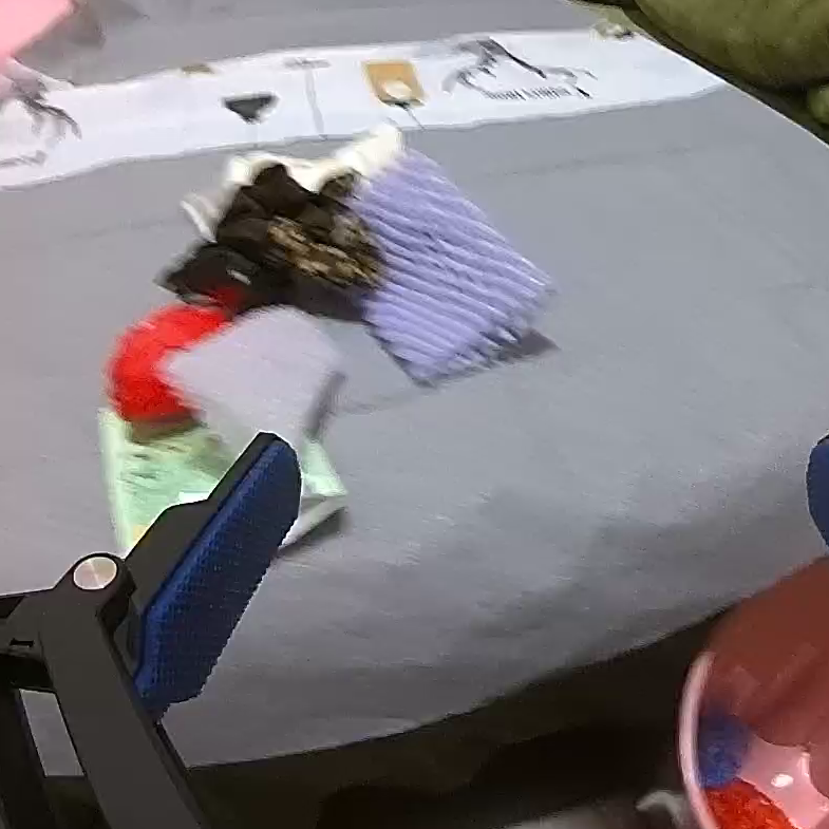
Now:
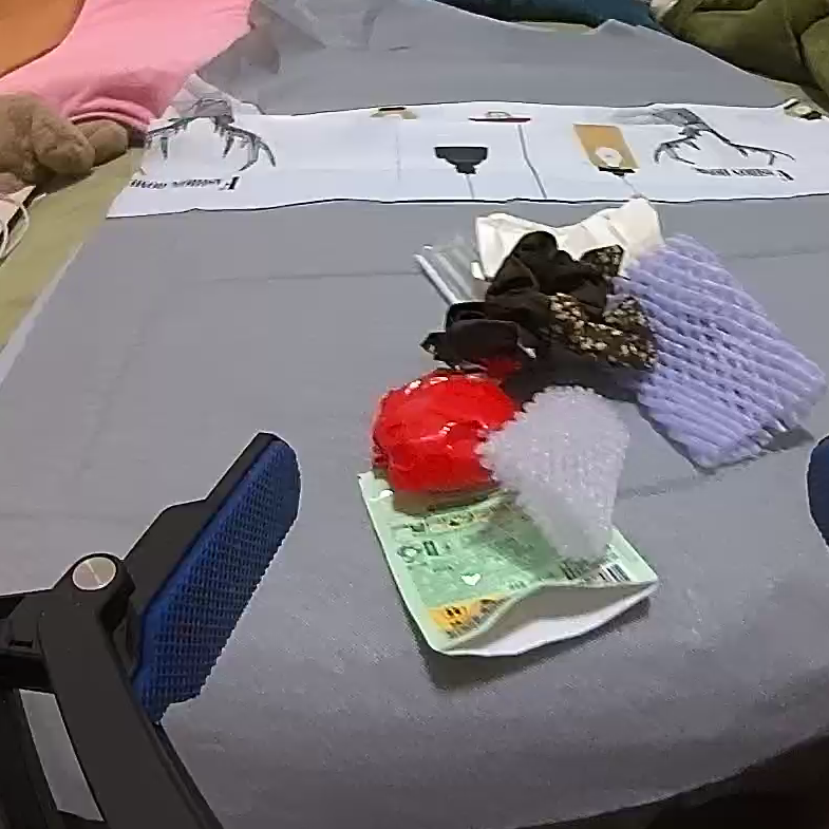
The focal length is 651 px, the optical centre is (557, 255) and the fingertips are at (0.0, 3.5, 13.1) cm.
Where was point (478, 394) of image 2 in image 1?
[200, 323]
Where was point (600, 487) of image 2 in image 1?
[292, 402]
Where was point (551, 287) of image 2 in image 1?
[276, 215]
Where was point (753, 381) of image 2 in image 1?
[475, 290]
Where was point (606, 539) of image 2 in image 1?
[300, 453]
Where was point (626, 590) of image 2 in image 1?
[313, 504]
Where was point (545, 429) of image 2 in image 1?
[243, 349]
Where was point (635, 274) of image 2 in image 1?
[367, 195]
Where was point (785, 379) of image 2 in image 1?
[508, 286]
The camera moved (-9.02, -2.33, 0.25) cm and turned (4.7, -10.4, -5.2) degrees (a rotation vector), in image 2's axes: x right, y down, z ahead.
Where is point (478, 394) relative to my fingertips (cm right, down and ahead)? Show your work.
In image 1: (200, 323)
Lens distortion: too large to triangulate
Estimated depth: about 31.2 cm
Right of the camera: about -3.9 cm
Down from the camera: about 6.8 cm
From the fingertips = (right, down, depth) - fingertips = (-3.9, 6.8, 31.2) - (0.0, 3.5, 13.1) = (-3.9, 3.3, 18.1) cm
Between the fingers? no
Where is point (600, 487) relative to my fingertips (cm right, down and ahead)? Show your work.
In image 1: (292, 402)
Lens distortion: too large to triangulate
Estimated depth: about 25.9 cm
Right of the camera: about 1.8 cm
Down from the camera: about 9.7 cm
From the fingertips = (right, down, depth) - fingertips = (1.8, 9.7, 25.9) - (0.0, 3.5, 13.1) = (1.8, 6.2, 12.8) cm
Between the fingers? no
